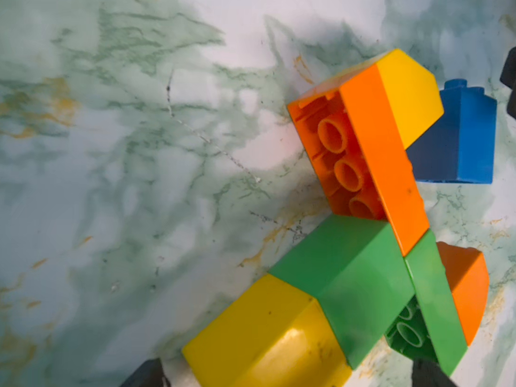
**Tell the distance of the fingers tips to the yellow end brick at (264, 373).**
From the fingertips, the distance to the yellow end brick at (264, 373) comes to 0.6 centimetres.

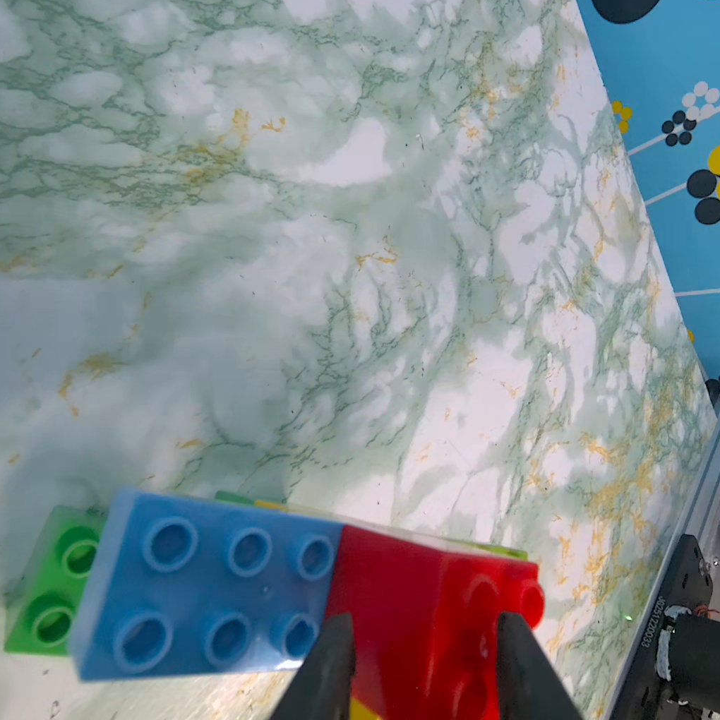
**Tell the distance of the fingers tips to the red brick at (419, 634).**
From the fingertips, the distance to the red brick at (419, 634) comes to 0.8 centimetres.

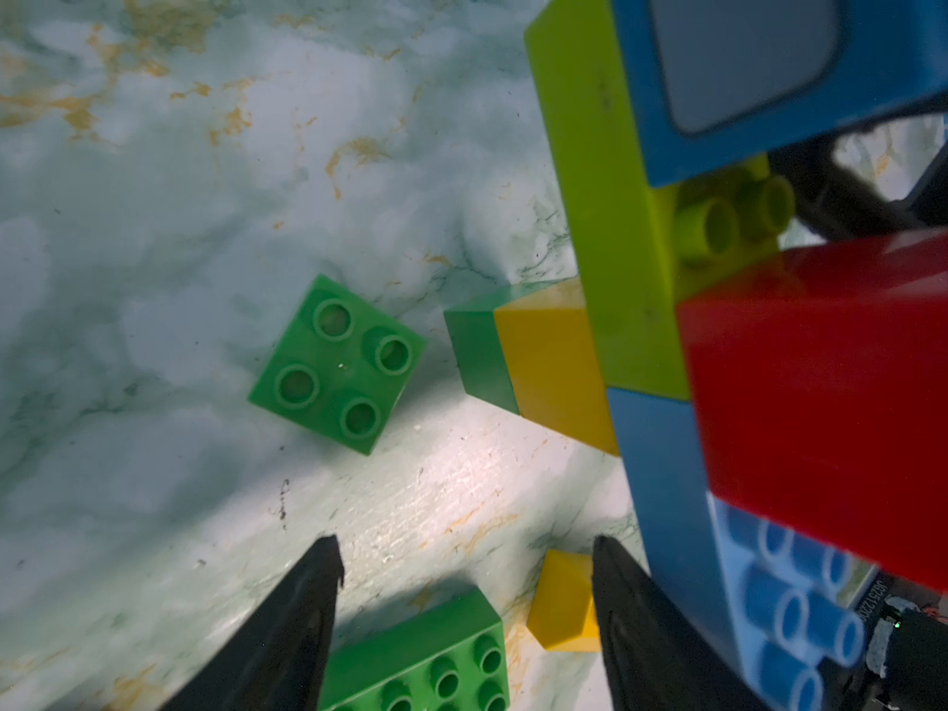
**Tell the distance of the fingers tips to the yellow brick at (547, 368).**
From the fingertips, the distance to the yellow brick at (547, 368) comes to 4.8 centimetres.

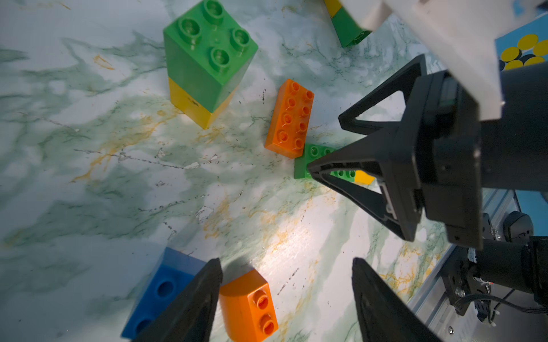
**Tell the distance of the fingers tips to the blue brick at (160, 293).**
From the fingertips, the distance to the blue brick at (160, 293) comes to 6.5 centimetres.

